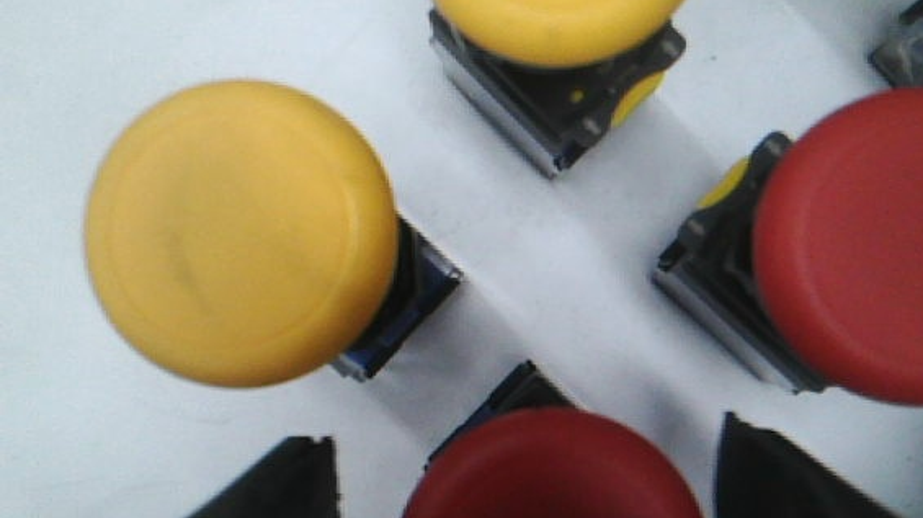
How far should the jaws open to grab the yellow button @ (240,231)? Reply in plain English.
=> That'd be about 0.037m.
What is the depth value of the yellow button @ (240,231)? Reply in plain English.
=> Roughly 0.096m from the viewpoint.
